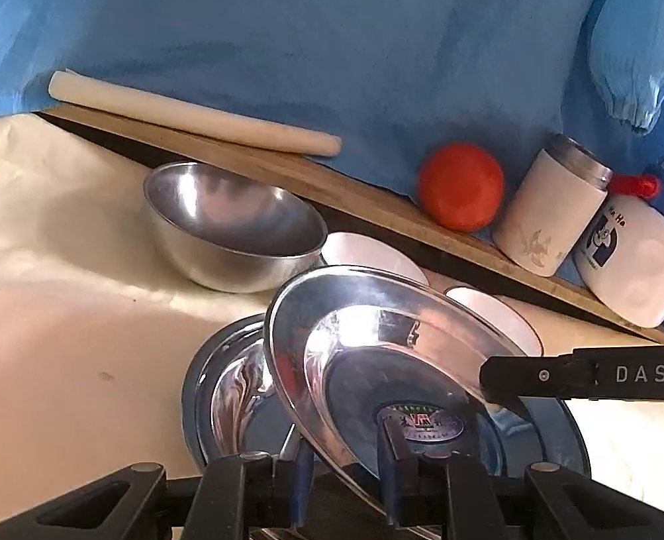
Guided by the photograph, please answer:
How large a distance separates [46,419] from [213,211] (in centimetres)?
19.8

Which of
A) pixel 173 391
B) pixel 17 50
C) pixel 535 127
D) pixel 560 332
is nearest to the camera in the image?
pixel 173 391

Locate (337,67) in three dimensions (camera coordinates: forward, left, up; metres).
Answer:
(0.383, -0.004, 0.166)

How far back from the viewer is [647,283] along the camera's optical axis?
0.37 m

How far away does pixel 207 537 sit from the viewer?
2.63 inches

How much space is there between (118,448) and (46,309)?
91 millimetres

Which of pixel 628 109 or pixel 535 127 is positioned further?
pixel 535 127

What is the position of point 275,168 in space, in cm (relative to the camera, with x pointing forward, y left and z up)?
(36.0, 4.2, 7.5)

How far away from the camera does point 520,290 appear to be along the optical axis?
16.82 inches

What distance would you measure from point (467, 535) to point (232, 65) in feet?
1.26

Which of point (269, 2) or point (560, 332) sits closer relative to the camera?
point (269, 2)

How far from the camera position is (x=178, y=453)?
19.6 cm

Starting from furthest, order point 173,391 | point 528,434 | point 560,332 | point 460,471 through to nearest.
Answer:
point 560,332, point 173,391, point 528,434, point 460,471

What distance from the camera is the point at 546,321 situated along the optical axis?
1.407 feet

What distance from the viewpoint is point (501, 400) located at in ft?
0.68

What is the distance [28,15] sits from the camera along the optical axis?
0.881ft

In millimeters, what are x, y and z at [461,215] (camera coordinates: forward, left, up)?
(378, -100, 44)

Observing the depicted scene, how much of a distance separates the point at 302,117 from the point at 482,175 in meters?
0.15

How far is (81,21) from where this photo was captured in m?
0.30

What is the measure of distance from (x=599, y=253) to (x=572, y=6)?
0.714 ft

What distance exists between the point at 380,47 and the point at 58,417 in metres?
0.34

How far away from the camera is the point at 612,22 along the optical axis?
0.29m

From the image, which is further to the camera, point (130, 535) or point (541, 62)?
point (541, 62)
